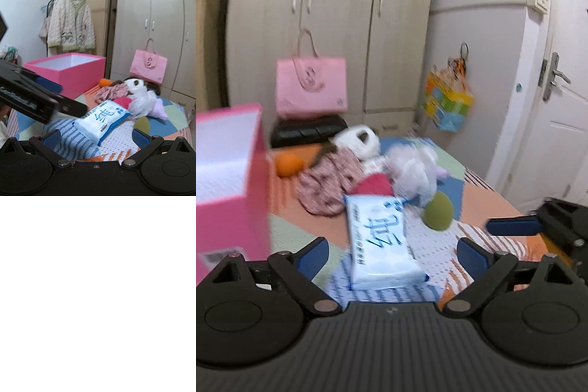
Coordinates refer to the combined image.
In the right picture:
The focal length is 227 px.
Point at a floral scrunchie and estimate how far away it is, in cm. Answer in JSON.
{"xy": [327, 185], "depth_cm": 29.8}
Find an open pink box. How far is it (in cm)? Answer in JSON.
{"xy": [206, 212], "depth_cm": 13.5}
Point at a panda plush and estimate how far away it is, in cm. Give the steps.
Pixel: (358, 142)
Endpoints: (340, 131), (380, 151)
Apparent size = sqrt((380 - 340)^2 + (151 - 131)^2) = 45 px
Actual size: about 7.7 cm
Depth = focal length * actual size / apparent size = 227 * 7.7 / 45 = 38.8 cm
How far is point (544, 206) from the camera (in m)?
0.181
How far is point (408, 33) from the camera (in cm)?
102.7
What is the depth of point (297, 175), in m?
0.374
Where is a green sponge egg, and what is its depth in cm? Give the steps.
Pixel: (438, 212)
Endpoints: (429, 227), (450, 199)
Apparent size = sqrt((450 - 429)^2 + (227 - 199)^2) = 35 px
Actual size: about 4.6 cm
Depth = focal length * actual size / apparent size = 227 * 4.6 / 35 = 29.8 cm
